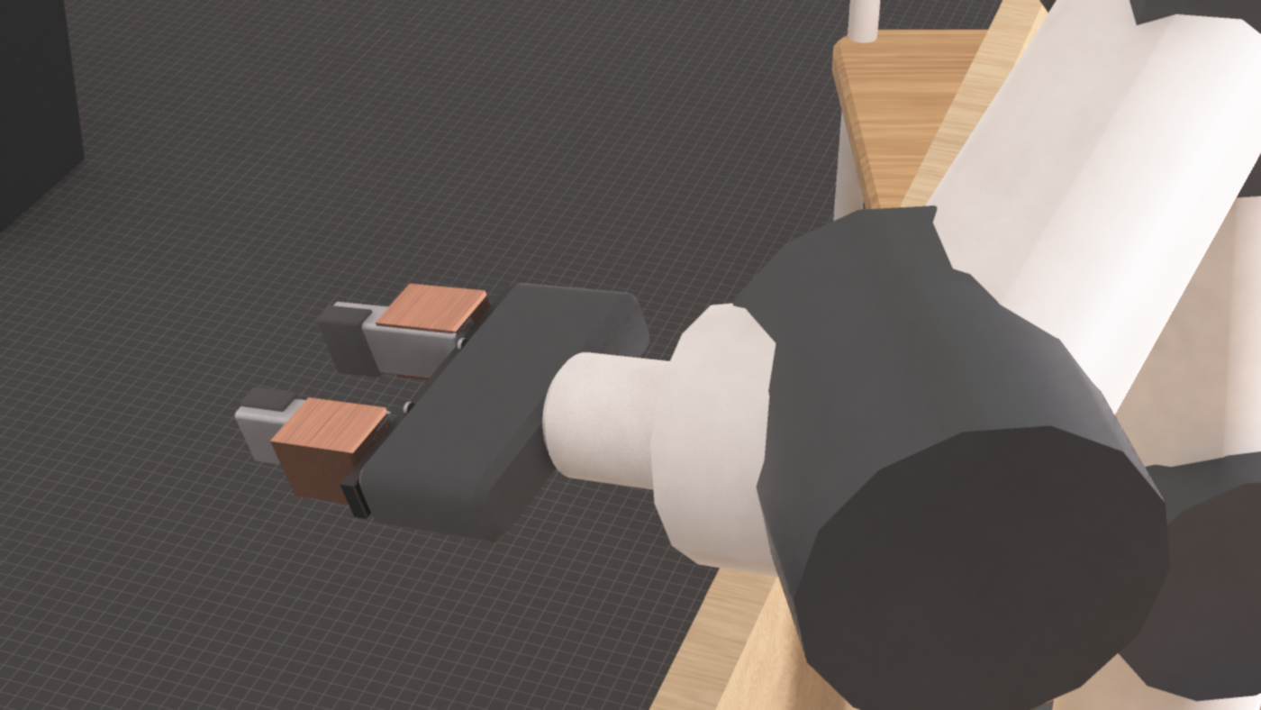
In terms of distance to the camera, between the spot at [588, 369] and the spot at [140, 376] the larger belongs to the spot at [140, 376].
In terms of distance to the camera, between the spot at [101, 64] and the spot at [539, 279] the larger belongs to the spot at [101, 64].
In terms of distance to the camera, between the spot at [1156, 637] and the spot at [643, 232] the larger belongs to the spot at [643, 232].
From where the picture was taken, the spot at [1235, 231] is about 77 centimeters away.
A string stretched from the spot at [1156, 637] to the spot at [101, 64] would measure 251 centimeters.
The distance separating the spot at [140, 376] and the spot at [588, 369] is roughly 188 centimeters.
